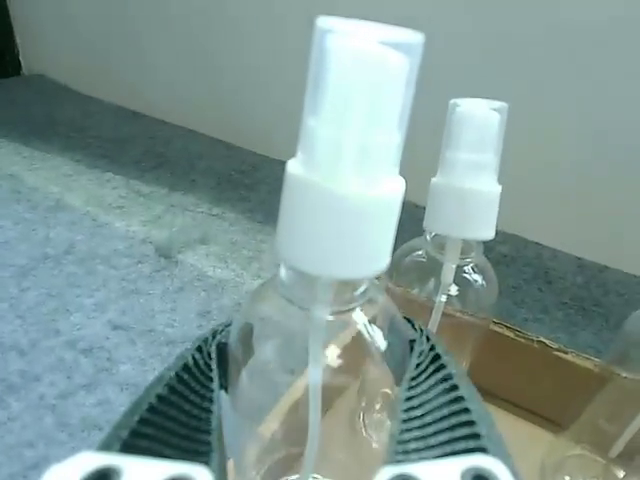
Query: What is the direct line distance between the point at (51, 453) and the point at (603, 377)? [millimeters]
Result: About 228 mm apart.
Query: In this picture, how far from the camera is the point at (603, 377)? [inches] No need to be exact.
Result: 7 in.
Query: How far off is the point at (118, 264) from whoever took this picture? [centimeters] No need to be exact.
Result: It's about 28 cm away.
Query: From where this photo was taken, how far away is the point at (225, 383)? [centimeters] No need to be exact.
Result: About 10 cm from the camera.
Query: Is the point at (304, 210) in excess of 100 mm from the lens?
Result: No.
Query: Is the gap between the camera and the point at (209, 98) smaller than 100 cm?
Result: Yes.
